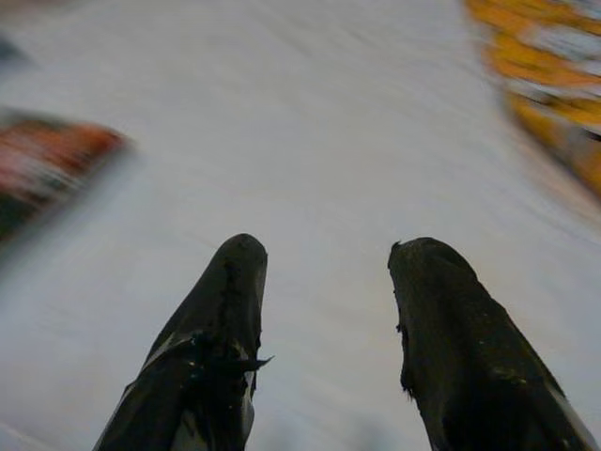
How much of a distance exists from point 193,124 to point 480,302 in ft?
1.315

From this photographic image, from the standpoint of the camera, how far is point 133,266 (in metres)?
0.282

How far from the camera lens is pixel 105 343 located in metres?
0.242

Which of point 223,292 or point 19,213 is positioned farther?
point 19,213

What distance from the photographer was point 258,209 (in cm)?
33.6

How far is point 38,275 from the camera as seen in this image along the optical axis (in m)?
0.267

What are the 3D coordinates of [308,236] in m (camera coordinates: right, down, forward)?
(0.007, 0.012, 0.318)

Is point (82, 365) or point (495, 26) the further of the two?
point (495, 26)

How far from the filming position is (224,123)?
426mm

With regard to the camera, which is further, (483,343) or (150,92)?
(150,92)

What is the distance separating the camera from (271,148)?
401mm

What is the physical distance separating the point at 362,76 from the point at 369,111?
98 millimetres

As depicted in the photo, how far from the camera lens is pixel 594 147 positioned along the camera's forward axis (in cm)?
41.5

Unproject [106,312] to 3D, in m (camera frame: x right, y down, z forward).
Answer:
(-0.130, 0.060, 0.255)

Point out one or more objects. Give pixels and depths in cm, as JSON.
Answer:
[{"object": "book", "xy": [46, 164], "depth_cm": 32.7}]

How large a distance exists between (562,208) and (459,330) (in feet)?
1.263

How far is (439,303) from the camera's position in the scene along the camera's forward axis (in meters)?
0.071

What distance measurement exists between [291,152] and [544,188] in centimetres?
26.3
